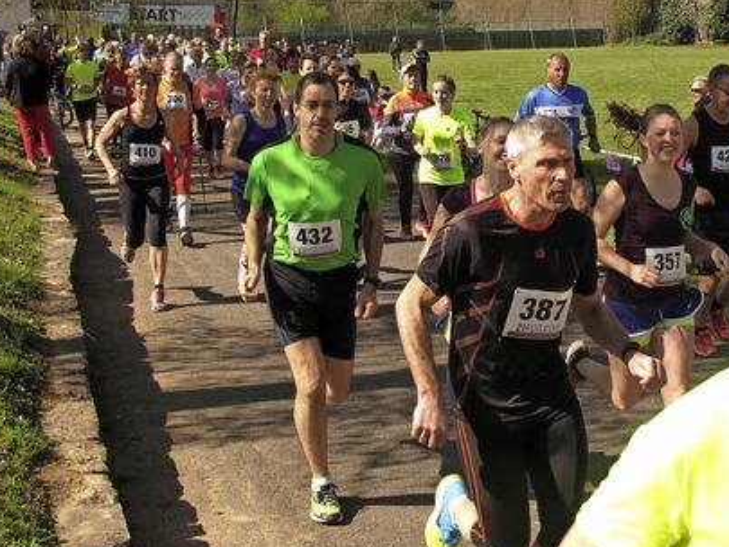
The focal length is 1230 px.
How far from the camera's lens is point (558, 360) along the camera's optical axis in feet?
15.0

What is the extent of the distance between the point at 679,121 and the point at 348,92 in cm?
679

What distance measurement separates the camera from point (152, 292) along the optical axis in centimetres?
1068

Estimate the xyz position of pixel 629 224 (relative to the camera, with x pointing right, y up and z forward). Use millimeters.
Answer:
(1431, 268, 6588)

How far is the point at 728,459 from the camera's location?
213 centimetres

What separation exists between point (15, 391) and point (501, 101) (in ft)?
88.5

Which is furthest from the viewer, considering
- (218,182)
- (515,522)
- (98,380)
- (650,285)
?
(218,182)

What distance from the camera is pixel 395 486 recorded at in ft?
20.3

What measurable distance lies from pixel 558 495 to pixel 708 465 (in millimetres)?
2229

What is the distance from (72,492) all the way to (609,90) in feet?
109

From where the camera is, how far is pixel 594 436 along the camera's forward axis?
22.4ft

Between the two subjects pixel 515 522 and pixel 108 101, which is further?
pixel 108 101

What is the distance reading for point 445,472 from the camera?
632 centimetres

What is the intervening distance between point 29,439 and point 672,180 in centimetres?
365

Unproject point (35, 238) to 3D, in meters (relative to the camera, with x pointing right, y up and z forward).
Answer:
(-3.29, 0.35, 12.51)

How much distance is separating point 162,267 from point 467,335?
606 cm

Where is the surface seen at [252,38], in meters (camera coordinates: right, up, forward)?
(-6.28, 13.25, 69.74)

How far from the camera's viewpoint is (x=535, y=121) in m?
4.42

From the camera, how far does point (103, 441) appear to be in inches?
268

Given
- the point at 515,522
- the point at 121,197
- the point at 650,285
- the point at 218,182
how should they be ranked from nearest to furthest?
the point at 515,522
the point at 650,285
the point at 121,197
the point at 218,182

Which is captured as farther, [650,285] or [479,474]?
[650,285]

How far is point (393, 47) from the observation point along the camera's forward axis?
178 feet
